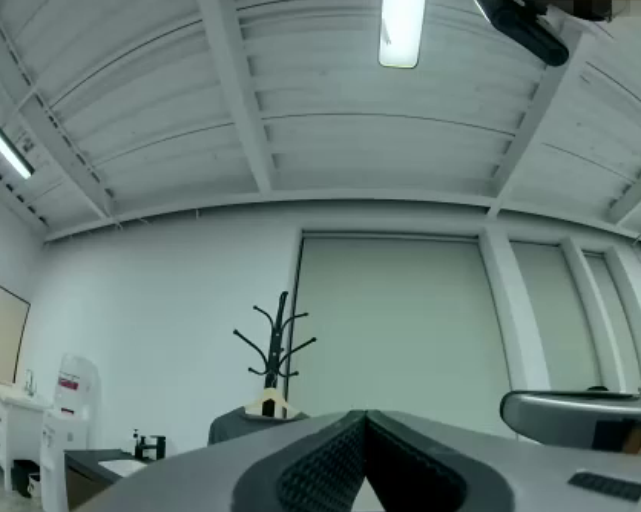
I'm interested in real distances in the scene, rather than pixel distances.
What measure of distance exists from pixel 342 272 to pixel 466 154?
4.503 feet

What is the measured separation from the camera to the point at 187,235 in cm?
206.0

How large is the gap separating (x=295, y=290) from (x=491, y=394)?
159.8 cm

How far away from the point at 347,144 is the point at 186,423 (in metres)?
2.211

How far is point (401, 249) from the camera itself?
1851mm

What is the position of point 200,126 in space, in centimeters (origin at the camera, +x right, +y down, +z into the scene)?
(-92.7, -99.8, 165.0)

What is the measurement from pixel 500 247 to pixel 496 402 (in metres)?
1.234

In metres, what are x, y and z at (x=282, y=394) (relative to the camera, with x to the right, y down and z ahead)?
(-0.264, 0.859, 1.298)

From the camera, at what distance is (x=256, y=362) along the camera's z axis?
1.326 metres

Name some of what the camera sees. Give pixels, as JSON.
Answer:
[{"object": "pale wooden hanger", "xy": [267, 403]}]

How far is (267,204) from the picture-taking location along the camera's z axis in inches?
82.50

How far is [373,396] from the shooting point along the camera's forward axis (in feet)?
4.061

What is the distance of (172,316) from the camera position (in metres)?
1.619

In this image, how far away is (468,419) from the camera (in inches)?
40.97

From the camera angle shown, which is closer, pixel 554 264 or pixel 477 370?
pixel 477 370

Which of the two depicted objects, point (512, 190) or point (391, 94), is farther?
point (512, 190)

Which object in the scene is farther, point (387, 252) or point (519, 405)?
point (387, 252)

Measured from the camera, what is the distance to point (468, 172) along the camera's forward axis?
1.685m
